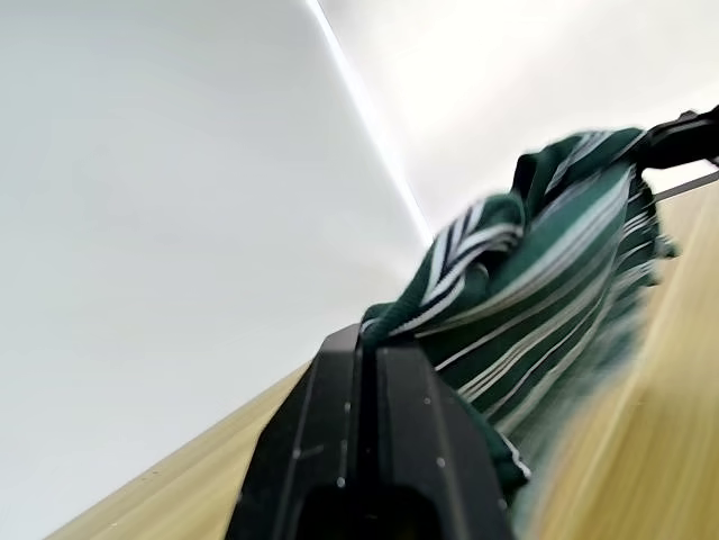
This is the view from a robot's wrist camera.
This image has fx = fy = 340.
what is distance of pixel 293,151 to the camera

813 mm

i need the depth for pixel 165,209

610 mm

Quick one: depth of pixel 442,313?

90 mm

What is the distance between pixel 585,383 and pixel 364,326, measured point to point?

130 mm

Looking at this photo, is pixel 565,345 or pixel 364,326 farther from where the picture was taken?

Pixel 565,345

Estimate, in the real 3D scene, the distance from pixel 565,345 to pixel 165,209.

663 mm

